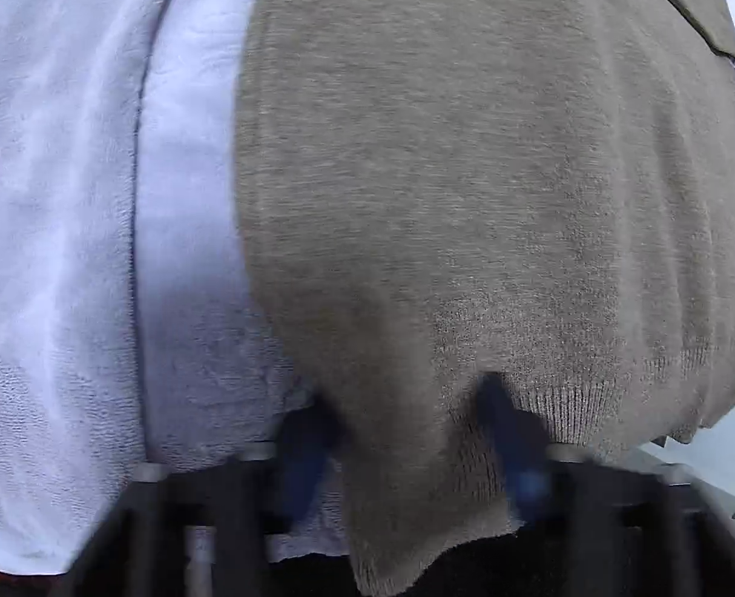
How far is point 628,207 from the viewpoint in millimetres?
140

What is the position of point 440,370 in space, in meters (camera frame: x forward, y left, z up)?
(0.119, -0.023, -0.024)

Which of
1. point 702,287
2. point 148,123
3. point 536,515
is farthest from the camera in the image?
point 702,287

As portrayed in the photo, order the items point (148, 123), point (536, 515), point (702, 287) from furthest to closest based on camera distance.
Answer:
point (702, 287) → point (148, 123) → point (536, 515)

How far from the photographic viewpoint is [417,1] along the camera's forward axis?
120 millimetres

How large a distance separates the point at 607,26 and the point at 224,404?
26.6cm

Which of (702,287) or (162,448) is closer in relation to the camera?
(162,448)

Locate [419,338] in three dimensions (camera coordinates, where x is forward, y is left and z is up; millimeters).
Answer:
(118, -17, -13)

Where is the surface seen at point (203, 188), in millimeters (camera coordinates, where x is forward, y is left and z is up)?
(117, 58, 37)

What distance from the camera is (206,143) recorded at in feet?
0.379

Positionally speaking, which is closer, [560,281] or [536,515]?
[536,515]

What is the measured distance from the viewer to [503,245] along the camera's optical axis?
0.410 feet

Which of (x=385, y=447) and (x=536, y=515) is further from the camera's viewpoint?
(x=385, y=447)

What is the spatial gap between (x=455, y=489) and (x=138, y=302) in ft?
0.430

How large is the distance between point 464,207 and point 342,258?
0.046 meters

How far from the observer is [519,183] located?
0.414ft

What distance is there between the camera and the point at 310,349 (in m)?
0.122

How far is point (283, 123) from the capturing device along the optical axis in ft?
0.388

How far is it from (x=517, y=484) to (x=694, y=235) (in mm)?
183

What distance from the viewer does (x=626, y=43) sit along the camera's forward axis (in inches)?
5.46

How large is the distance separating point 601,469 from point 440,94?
133mm

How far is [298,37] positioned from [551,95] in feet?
0.348

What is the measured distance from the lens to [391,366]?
116 millimetres
